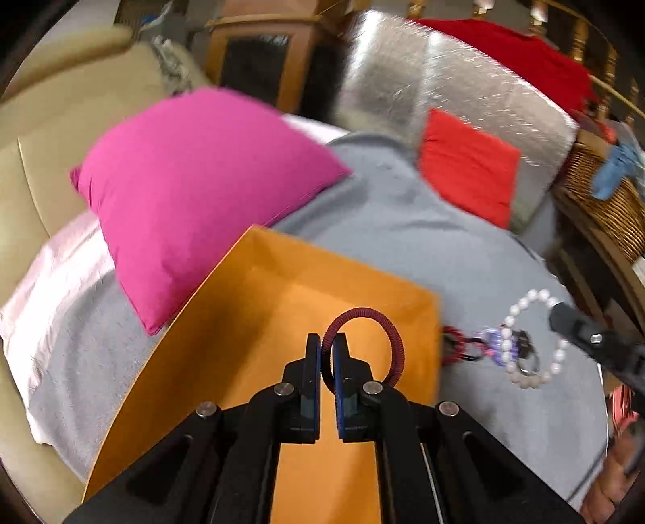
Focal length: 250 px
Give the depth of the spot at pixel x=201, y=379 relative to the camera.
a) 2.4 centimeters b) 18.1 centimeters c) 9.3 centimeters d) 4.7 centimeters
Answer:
b)
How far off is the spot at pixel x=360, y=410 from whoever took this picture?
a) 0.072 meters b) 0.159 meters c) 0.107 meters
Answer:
a)
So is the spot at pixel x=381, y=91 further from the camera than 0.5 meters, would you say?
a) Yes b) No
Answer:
a)
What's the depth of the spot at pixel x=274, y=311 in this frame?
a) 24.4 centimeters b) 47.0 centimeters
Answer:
a)
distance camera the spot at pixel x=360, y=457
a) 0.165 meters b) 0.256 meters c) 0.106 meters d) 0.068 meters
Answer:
a)
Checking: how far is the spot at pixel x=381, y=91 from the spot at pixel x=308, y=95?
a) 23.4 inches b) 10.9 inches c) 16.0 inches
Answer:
b)
